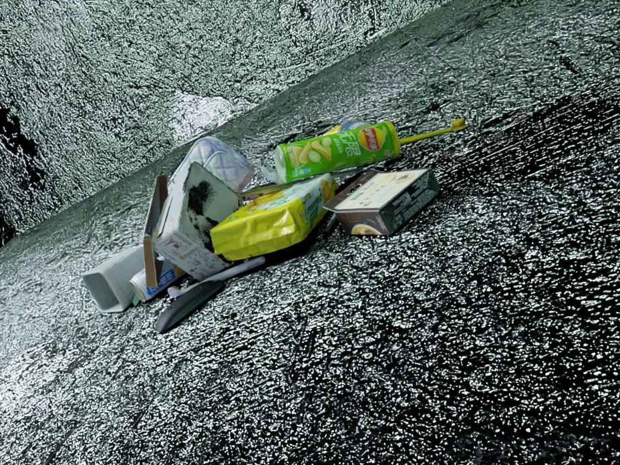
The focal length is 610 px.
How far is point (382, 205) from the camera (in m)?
0.869
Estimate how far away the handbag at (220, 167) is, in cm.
125.8
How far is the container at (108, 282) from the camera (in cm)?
121.7
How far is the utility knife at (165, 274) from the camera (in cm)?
120.4
